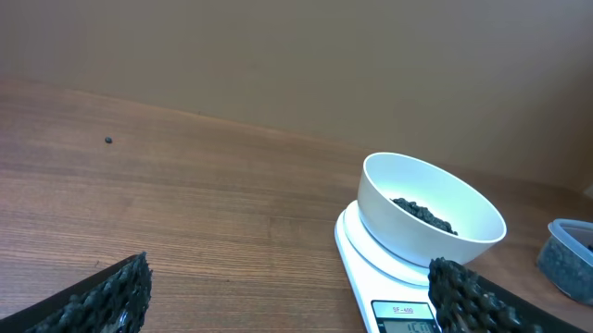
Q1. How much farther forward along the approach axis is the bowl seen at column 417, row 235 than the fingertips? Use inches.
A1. about 6.3 in

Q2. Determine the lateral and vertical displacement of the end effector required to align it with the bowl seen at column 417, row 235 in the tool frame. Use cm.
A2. 11.6 cm to the right; 11.5 cm down

